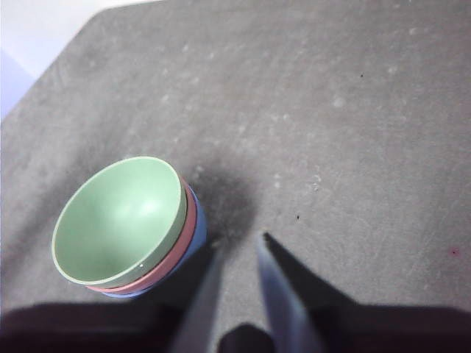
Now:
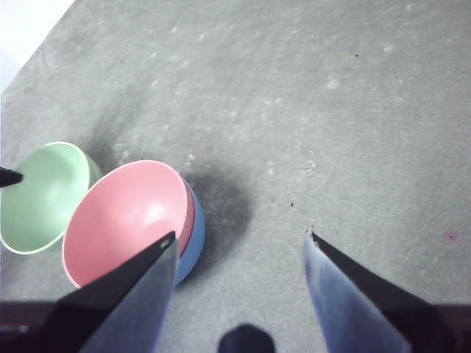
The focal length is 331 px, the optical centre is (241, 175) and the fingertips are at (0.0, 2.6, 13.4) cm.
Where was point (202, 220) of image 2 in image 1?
[204, 227]
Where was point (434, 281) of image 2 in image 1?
[437, 295]
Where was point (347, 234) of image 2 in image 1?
[352, 247]
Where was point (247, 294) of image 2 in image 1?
[252, 304]
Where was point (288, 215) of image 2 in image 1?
[293, 227]
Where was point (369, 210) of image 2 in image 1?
[374, 224]
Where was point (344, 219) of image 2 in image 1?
[349, 233]
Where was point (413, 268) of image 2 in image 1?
[417, 282]
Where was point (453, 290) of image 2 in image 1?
[456, 304]
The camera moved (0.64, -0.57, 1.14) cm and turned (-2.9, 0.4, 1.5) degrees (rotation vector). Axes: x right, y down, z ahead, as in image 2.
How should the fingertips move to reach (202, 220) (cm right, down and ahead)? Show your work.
In image 1: (204, 227)
Lens distortion: small
With the camera's turn undone = (204, 227) rotated by (2.9, -0.4, -1.5) degrees = (203, 211)
Shift in y = 211 - 220 = -9 px, too small to triangulate
Estimated depth ≈ 36.1 cm
Right of the camera = (x - centre x) * depth / focal length = (202 - 241) * 36.1 / 331 = -4.3 cm
Down from the camera = (y - centre y) * depth / focal length = (220 - 175) * 36.1 / 331 = 4.9 cm
Offset = (right, down, depth) - fingertips = (-4.3, 4.9, 36.1) - (0.0, 2.6, 13.4) = (-4.3, 2.3, 22.7) cm
Would closing now pinch that exact spot? no
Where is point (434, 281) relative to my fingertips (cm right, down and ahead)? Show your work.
In image 1: (437, 295)
Lens distortion: small
With the camera's turn undone = (437, 295) rotated by (2.9, -0.4, -1.5) degrees = (434, 271)
Shift in y = 271 - 281 = -10 px
Pixels from centre = 271 - 175 = 96 px
Depth = (focal length * move down - pixels from centre * move ahead) / shift = (331 * (-0.57) - 96 * 1.14) / (-10) = (-188.67 - 109.44) / (-10) = -298.11 / (-10) = 29.8 cm
Right of the camera = (x - centre x) * depth / focal length = (434 - 241) * 29.8 / 331 = 17.4 cm
Down from the camera = (y - centre y) * depth / focal length = (281 - 175) * 29.8 / 331 = 9.5 cm
Offset = (right, down, depth) - fingertips = (17.4, 9.5, 29.8) - (0.0, 2.6, 13.4) = (17.4, 6.9, 16.4) cm
Would closing now pinch that exact spot? no
